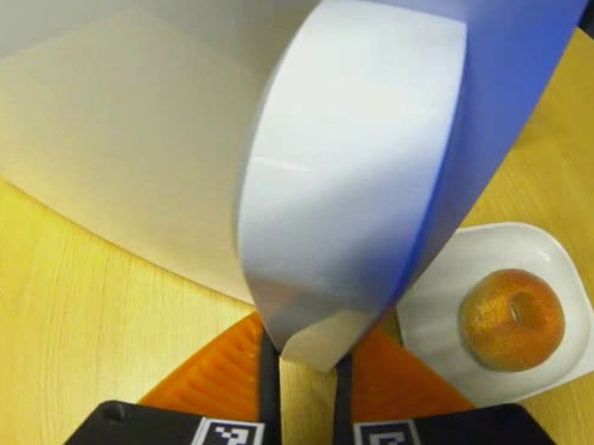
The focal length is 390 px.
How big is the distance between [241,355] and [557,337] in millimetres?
193

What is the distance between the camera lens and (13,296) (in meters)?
0.24

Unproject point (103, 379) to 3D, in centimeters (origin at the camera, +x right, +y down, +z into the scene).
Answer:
(-12.7, 12.5, 21.4)

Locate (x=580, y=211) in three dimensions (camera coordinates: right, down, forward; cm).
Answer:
(24.6, 0.1, 27.0)

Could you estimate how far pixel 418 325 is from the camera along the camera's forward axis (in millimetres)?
230

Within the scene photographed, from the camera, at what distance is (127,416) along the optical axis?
0.07 meters

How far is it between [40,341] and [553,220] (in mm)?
410

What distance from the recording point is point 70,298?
24.3 cm

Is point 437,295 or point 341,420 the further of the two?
point 437,295

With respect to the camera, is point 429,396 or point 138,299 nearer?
point 429,396

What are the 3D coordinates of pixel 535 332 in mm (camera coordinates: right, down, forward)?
(141, 83, 193)

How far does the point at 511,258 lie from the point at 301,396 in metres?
0.18

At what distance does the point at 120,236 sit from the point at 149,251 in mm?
21

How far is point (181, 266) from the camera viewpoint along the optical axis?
0.22m

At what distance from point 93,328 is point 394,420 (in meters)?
0.23

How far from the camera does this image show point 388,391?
0.309 feet

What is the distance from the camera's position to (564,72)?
36.2cm

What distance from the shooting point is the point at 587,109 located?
1.076 feet

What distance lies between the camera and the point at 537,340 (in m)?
0.19

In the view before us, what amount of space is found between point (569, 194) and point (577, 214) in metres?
0.02

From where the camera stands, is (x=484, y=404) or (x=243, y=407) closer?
(x=243, y=407)

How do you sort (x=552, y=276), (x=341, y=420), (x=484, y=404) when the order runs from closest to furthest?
(x=341, y=420) < (x=484, y=404) < (x=552, y=276)

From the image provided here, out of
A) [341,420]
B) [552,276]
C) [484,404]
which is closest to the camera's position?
[341,420]
